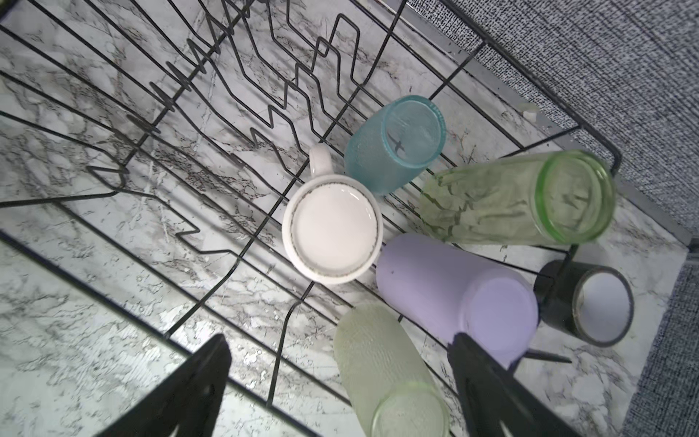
> As the camera sees it, on which side, right or left, is the black tape roll at (x=589, y=302) free to be touched without a sideways swipe also catching the handle at (x=320, y=160)? Answer in JSON.
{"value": "right"}
> Sweeping upward from the bottom border of the picture, would the handle at (x=320, y=160) be reached before the black tape roll at (x=589, y=302)? Answer in JSON.
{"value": "no"}
> Cropping slivers off the image's lower edge, which object is lost sooner, the black tape roll at (x=589, y=302) or the handle at (x=320, y=160)? Answer in JSON.
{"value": "the black tape roll"}
> Which of the black tape roll at (x=589, y=302) or the handle at (x=320, y=160) would a right-to-left scan of the image pass over first? Answer in JSON.
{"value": "the black tape roll"}
